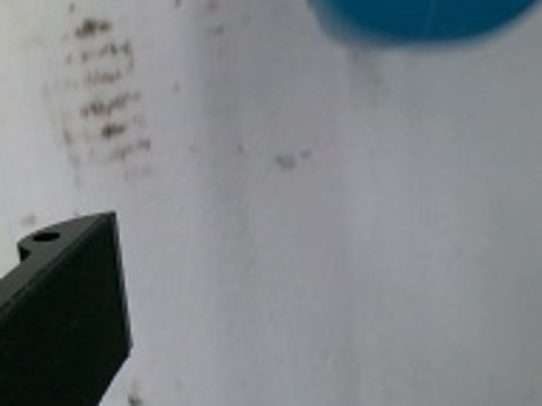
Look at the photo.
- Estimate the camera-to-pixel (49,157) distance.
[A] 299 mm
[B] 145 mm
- A
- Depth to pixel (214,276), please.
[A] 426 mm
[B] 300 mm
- B
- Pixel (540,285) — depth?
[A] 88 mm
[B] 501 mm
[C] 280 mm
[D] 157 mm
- C
